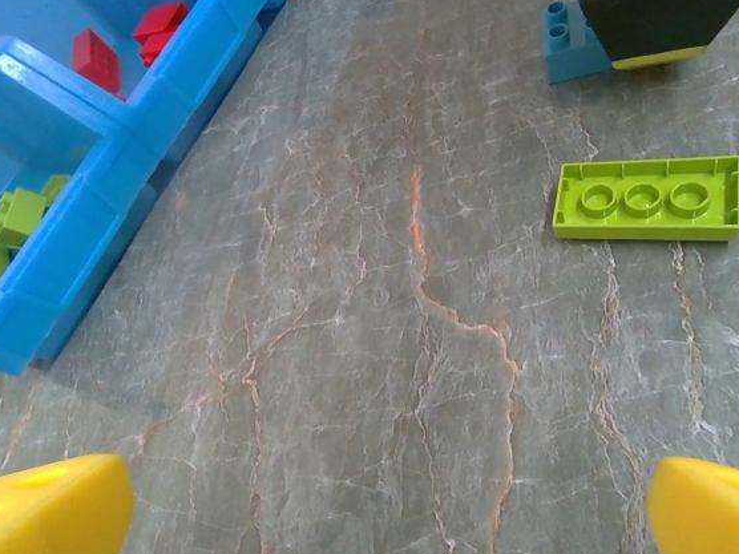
Query: i need the depth for pixel (519, 366)
Use cm. No need to be exact. Reply in plain English.
Result: Looks like 20 centimeters.
Query: From the camera's point of view, which is nearer: pixel (588, 481) or pixel (452, 400)? Reply in plain English.
Result: Closer: pixel (588, 481)
Query: Is pixel (604, 440) or pixel (242, 77) the nearer one? Reply in plain English.
Result: Pixel (604, 440) is closer.
Query: Can you estimate how far pixel (495, 233) is from pixel (392, 334)? Use cm. No need to be exact. Reply in plain English.
Result: Around 6 centimeters.
Query: distance camera pixel (392, 334)
Use cm. No need to be exact. Reply in plain English.
Result: 23 centimeters or so.
Query: i need the depth for pixel (495, 233)
Use cm. No need to be exact. Reply in plain English.
Result: Roughly 23 centimeters from the viewpoint.
